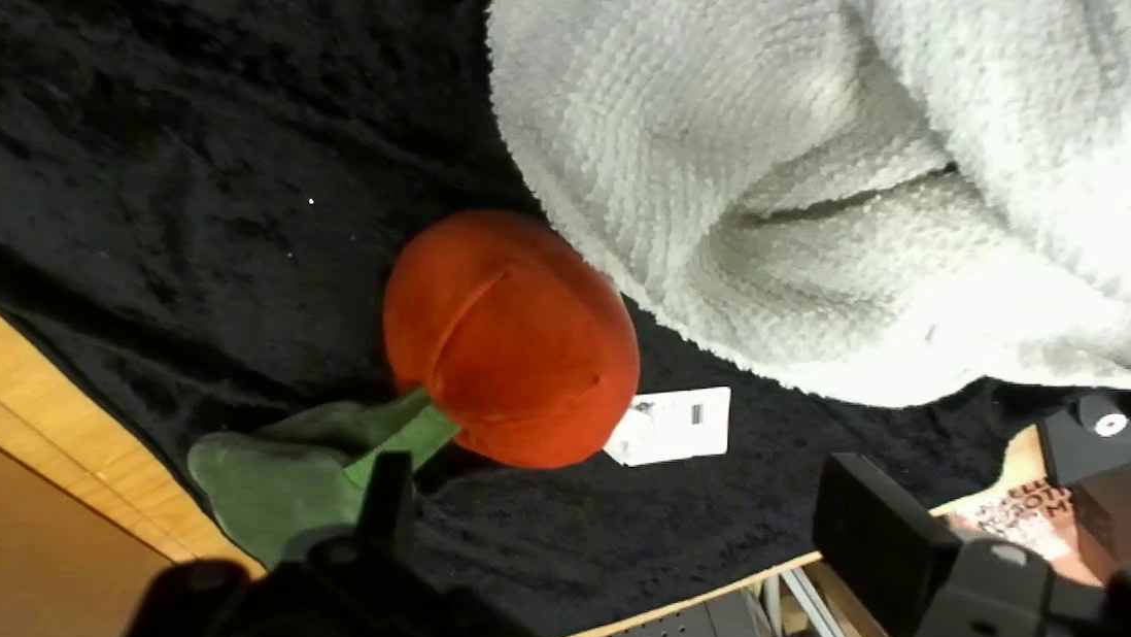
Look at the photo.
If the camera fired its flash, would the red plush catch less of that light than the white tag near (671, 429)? no
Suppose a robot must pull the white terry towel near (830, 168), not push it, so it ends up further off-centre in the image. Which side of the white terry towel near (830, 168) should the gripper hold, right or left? right
